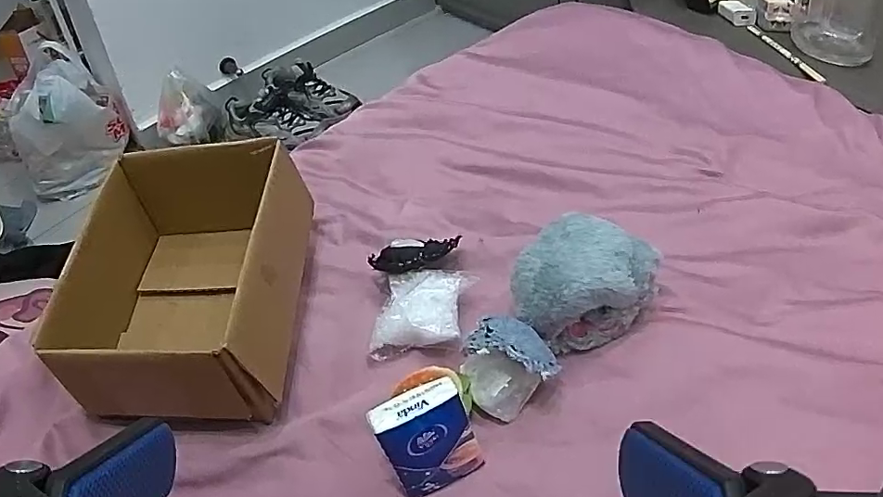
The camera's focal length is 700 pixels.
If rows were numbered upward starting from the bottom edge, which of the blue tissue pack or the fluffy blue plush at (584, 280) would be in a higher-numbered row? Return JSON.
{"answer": "the fluffy blue plush"}
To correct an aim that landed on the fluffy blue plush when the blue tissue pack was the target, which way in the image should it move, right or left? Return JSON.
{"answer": "left"}
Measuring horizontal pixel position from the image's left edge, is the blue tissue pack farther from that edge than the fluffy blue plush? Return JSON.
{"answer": "no"}
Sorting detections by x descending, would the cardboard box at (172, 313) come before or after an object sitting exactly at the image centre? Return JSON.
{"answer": "after"}
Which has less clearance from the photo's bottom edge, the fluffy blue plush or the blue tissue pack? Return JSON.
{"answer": "the blue tissue pack"}
